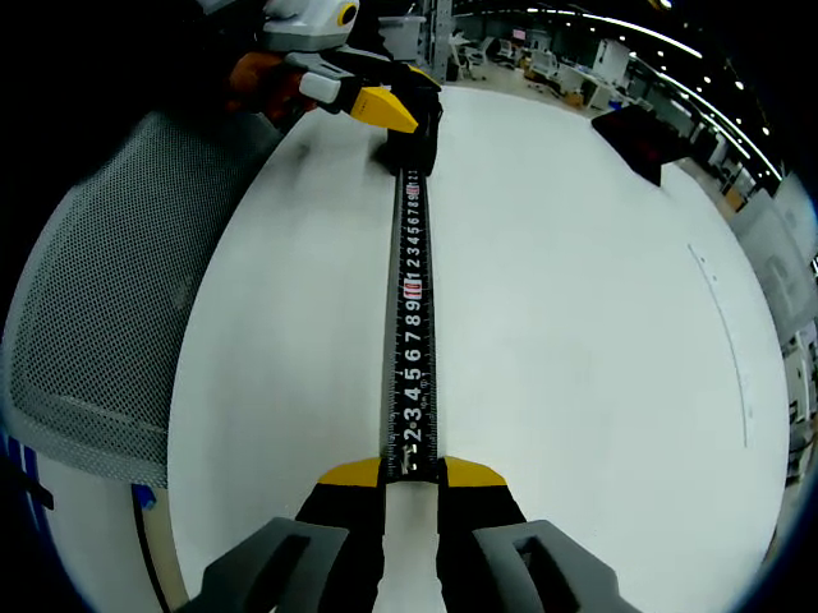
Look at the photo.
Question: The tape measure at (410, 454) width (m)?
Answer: 0.025

